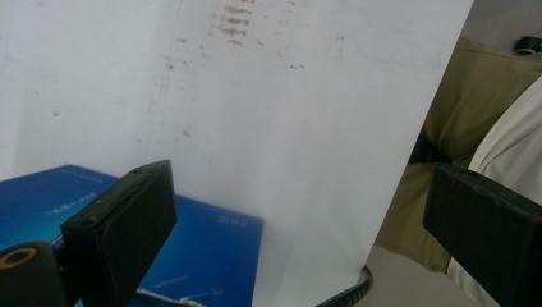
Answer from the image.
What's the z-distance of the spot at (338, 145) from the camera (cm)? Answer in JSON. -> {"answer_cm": 32.9}
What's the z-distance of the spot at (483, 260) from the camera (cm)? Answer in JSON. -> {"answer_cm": 7.2}
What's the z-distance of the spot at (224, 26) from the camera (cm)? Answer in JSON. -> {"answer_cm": 30.7}
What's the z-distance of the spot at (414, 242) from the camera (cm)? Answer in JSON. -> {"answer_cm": 44.0}
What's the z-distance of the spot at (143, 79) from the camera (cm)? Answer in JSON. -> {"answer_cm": 31.6}
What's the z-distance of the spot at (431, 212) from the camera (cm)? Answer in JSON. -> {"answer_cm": 9.3}
